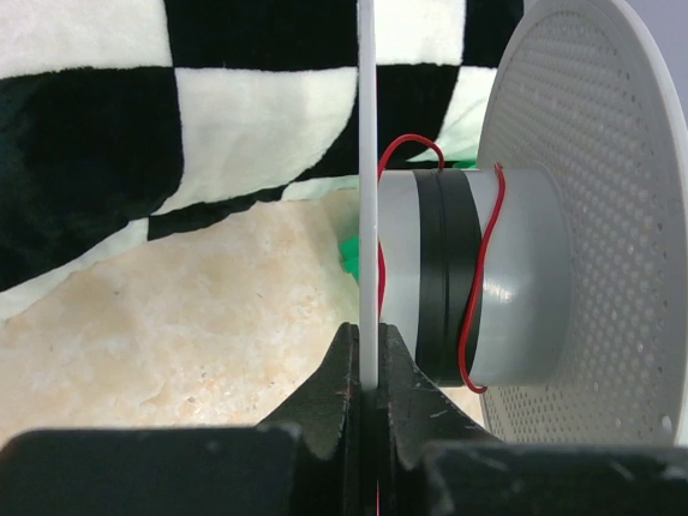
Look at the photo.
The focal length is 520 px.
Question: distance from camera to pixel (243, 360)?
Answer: around 48.4cm

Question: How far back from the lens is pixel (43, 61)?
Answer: around 30.3cm

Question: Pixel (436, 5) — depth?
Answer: around 46.9cm

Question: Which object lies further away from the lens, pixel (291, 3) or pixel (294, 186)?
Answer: pixel (294, 186)

